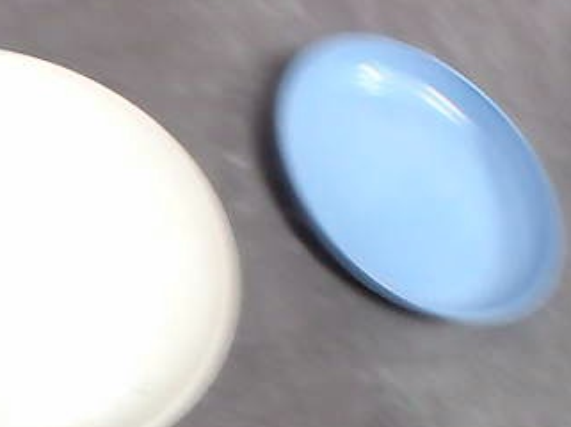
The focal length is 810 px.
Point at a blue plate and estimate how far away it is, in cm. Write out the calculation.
Position in the image: (420, 185)
Edge pixels: (294, 59), (540, 304)
Apparent size = sqrt((540 - 294)^2 + (304 - 59)^2) = 347 px
Real size: about 20.5 cm
Distance = focal length * real size / apparent size = 810 * 20.5 / 347 = 47.9 cm
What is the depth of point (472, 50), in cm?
61.1
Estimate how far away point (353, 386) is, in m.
0.419
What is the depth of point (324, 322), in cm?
43.0
